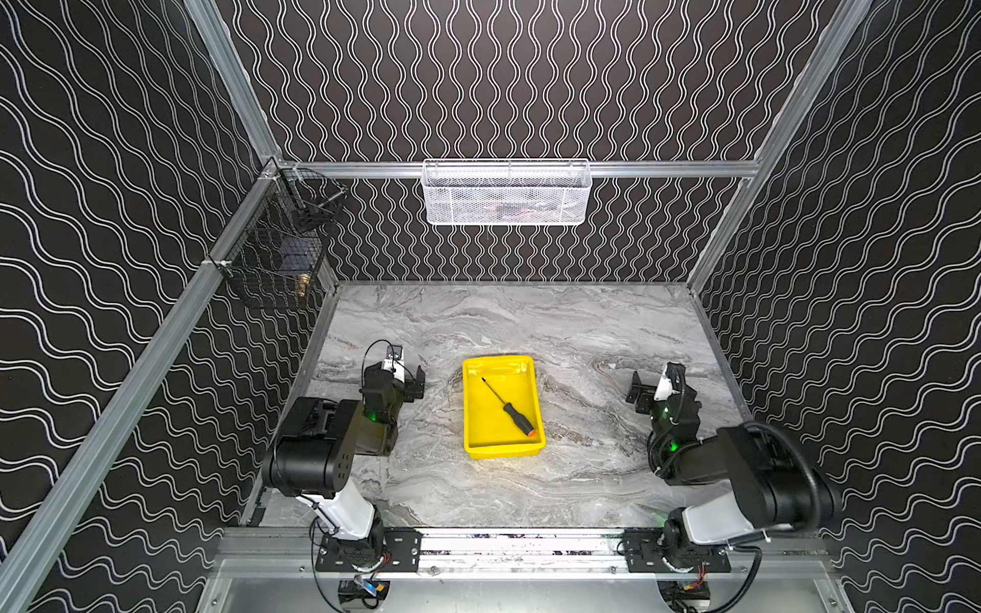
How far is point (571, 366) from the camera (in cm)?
103.8
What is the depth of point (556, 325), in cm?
112.9
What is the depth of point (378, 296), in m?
1.199
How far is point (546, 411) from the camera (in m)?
0.955
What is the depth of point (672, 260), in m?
1.204
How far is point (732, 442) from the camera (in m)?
0.506
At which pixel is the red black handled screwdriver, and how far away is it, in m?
(517, 419), 0.918 m
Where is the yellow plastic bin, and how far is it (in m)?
(501, 412), 0.944 m
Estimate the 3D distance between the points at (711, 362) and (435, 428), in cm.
75.9
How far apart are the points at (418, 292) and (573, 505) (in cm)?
74.5
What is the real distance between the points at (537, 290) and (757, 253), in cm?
58.9
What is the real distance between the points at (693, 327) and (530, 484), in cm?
67.1
